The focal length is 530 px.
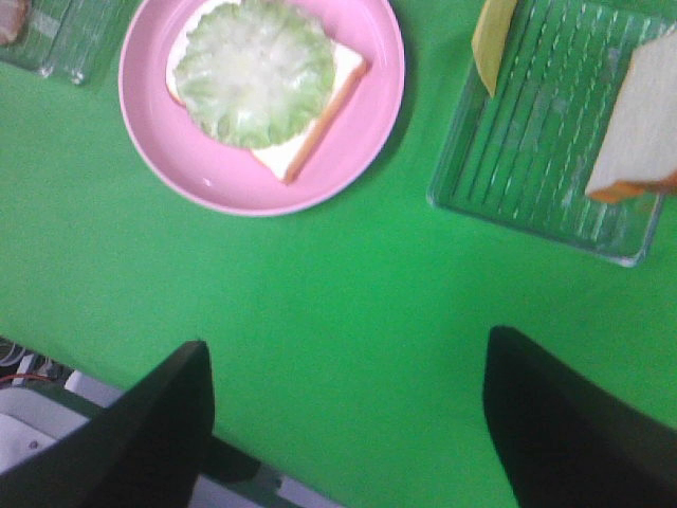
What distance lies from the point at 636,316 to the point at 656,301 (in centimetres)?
1.7

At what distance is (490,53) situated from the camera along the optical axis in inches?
13.58

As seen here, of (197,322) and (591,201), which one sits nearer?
(591,201)

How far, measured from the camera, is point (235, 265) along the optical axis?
0.397 metres

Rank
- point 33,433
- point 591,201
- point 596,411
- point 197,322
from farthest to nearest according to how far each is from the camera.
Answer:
point 33,433, point 197,322, point 591,201, point 596,411

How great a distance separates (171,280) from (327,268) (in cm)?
12.1

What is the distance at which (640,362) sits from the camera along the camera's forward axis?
0.353m

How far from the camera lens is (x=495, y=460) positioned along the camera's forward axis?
0.362 m

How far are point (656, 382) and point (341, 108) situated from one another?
28.4cm

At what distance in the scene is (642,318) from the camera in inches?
13.97

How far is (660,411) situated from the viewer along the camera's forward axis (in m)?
0.350

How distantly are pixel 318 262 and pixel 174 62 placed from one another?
0.183m

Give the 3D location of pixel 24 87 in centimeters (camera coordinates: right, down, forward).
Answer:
(-25.3, -11.9, 43.2)

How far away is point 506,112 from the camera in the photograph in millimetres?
376

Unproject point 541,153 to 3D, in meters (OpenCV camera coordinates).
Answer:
(0.142, -0.056, 0.370)

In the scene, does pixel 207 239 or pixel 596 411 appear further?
pixel 207 239

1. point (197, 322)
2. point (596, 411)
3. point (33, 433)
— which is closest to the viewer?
point (596, 411)

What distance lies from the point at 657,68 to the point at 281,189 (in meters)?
0.252

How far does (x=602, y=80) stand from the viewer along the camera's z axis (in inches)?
14.49

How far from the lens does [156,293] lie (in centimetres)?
40.5

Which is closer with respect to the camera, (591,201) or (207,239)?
(591,201)

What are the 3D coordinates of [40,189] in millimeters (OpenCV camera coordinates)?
(-237, -36, 425)

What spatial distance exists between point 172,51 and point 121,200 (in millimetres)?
121
